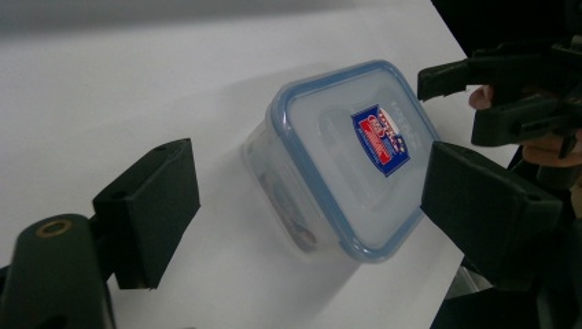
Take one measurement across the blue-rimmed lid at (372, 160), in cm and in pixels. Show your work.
Real size ≈ 8.8 cm
Opposite edges: (323, 76), (411, 226)
Size in the image = sqrt((411 - 323)^2 + (226 - 76)^2) = 174 px
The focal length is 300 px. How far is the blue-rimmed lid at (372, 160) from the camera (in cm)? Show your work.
Distance = focal length * real size / size in the image = 300 * 8.8 / 174 = 15.2 cm
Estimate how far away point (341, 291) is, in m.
0.175
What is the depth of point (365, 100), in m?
0.165
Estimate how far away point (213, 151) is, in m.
0.160
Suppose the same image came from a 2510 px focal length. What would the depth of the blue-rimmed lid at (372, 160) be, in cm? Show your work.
Distance = focal length * real size / size in the image = 2510 * 8.8 / 174 = 126.9 cm
